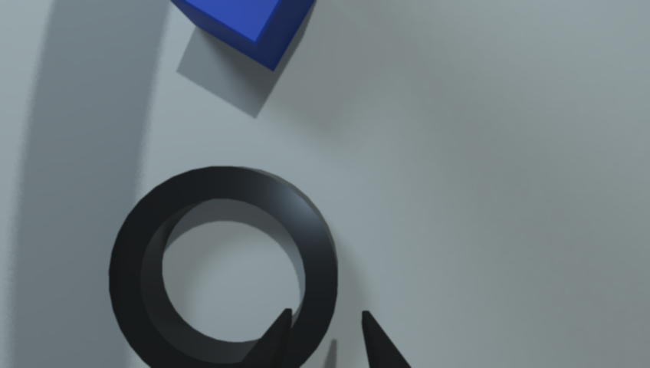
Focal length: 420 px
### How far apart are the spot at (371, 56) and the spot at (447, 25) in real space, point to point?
Around 4.0 cm, point to point.

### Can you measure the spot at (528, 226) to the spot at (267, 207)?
Looks like 13.0 cm.

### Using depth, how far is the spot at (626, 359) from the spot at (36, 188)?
It comes to 31.3 cm.

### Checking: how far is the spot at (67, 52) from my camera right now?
21.4 cm.

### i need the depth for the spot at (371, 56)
Roughly 20.9 cm from the viewpoint.

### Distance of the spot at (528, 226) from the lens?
Roughly 20.9 cm from the viewpoint.

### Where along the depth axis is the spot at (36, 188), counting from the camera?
Its depth is about 21.7 cm.

